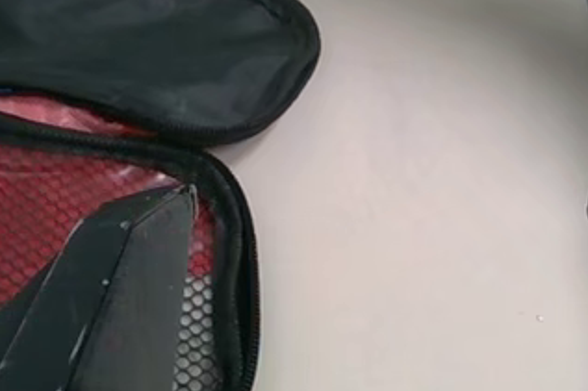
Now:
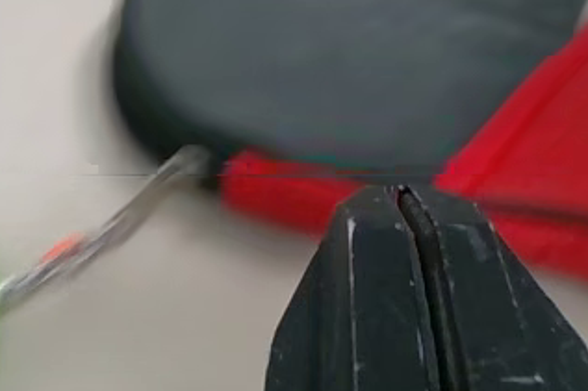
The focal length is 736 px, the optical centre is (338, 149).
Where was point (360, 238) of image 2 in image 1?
on the gripper
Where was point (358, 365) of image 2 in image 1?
on the gripper
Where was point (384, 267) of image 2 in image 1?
on the gripper
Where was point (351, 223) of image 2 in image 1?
on the gripper
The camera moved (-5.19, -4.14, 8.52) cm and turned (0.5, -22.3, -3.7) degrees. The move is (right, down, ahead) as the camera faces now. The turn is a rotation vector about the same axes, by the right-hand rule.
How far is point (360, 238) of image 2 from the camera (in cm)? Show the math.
Match in image 1: it moves with the camera, so can't triangulate
Estimated depth ≈ 7.6 cm
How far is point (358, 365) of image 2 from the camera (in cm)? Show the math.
Match in image 1: it moves with the camera, so can't triangulate
Estimated depth ≈ 6.1 cm
